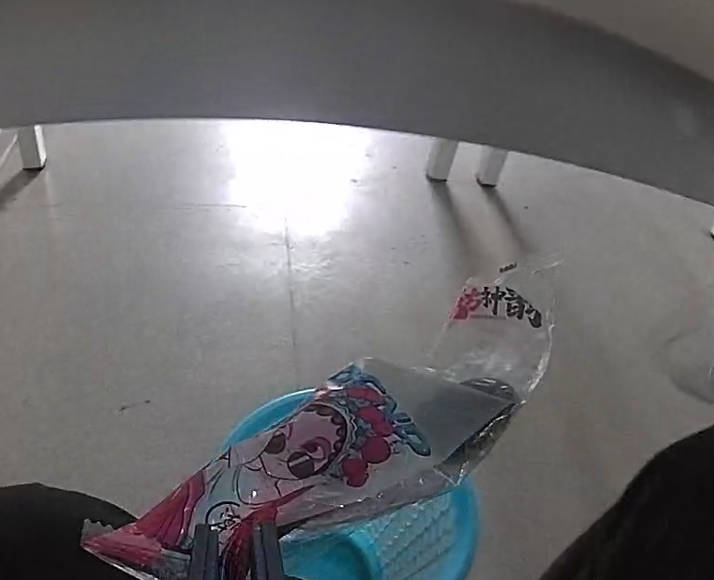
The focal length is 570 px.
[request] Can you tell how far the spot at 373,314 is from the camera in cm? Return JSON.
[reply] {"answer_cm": 106.0}
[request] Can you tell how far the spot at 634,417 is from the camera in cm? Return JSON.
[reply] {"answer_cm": 103.3}
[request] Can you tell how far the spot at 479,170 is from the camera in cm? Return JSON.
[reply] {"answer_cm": 152.7}
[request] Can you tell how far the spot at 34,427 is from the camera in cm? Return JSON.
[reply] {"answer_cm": 73.8}
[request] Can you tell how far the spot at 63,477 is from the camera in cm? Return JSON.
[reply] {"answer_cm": 69.3}
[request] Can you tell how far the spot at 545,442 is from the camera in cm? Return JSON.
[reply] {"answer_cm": 93.3}
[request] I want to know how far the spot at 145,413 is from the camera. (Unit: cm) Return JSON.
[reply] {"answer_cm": 80.2}
